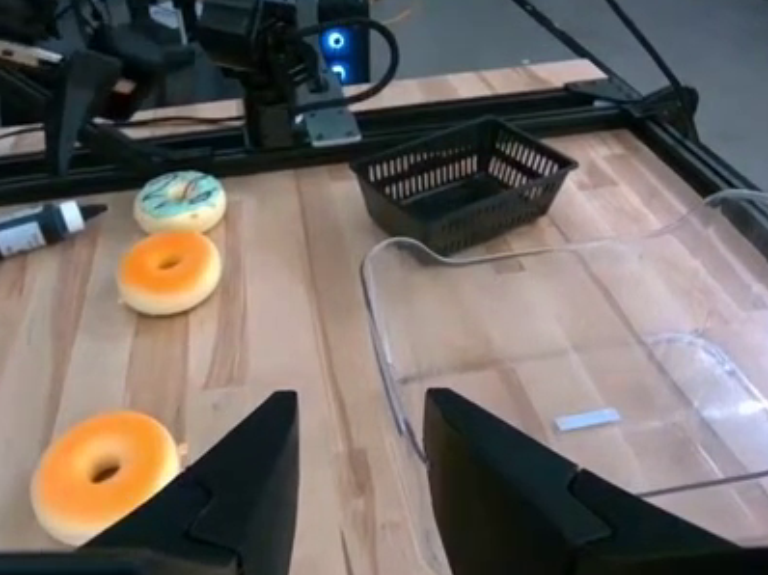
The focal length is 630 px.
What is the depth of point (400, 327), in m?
0.457
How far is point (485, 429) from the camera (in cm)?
8.7
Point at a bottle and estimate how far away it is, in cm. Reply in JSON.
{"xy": [37, 226], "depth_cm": 54.6}
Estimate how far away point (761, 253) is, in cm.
48.5
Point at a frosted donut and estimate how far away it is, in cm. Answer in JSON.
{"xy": [110, 464], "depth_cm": 36.2}
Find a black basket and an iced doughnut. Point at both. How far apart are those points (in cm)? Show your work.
Black basket: pixel (466, 184), depth ≈ 58.2 cm
Iced doughnut: pixel (178, 203), depth ≈ 55.2 cm
Offset in the image plane ≈ 26.0 cm
Depth offset = 58.2 - 55.2 = 3.0 cm
Total distance = sqrt(offset in the image plane^2 + depth offset^2) = sqrt(26.0^2 + 3.0^2) = 26.2 cm
